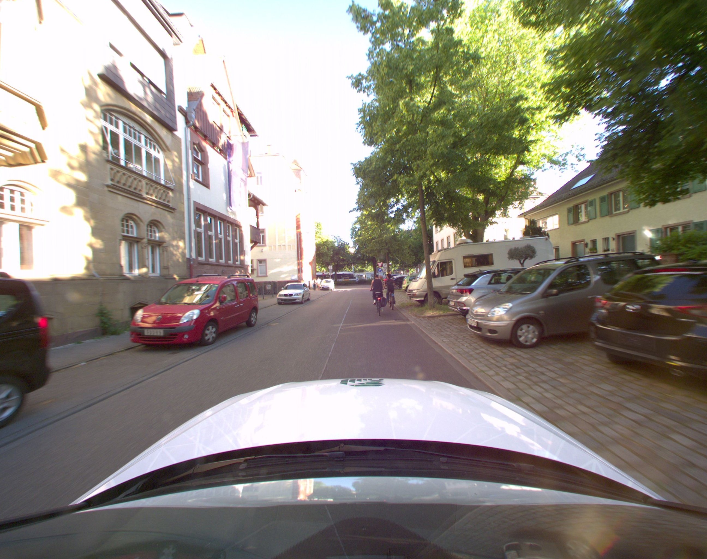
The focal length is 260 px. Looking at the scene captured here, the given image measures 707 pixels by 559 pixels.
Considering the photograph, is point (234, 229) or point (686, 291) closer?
point (686, 291)

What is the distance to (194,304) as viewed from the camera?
7021 millimetres

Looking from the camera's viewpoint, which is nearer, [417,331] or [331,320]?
[417,331]

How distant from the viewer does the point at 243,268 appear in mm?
17444

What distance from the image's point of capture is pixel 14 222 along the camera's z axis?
238 inches

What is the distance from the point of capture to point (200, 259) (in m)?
13.2

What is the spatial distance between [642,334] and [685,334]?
0.45 m

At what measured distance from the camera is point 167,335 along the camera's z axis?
626 cm

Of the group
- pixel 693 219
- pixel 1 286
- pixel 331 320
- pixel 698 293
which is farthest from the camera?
pixel 693 219

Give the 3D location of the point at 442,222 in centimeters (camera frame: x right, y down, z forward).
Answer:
(376, -244, 1190)

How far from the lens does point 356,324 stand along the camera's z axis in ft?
29.8

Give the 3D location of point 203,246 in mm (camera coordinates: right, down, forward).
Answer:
(-7895, -1559, 13462)

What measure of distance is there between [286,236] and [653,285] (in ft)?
114

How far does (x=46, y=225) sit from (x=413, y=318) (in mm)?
10630

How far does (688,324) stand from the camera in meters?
2.83

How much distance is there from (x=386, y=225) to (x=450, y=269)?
41.4 feet

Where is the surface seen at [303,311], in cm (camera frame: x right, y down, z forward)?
(-281, 171, 1363)

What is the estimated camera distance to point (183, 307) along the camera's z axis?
6.74m

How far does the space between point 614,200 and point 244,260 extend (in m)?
24.4

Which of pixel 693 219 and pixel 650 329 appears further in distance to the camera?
pixel 693 219

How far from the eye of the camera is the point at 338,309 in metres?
13.6

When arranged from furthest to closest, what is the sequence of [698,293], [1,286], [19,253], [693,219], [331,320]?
1. [693,219]
2. [331,320]
3. [19,253]
4. [1,286]
5. [698,293]

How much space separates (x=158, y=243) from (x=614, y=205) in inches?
999
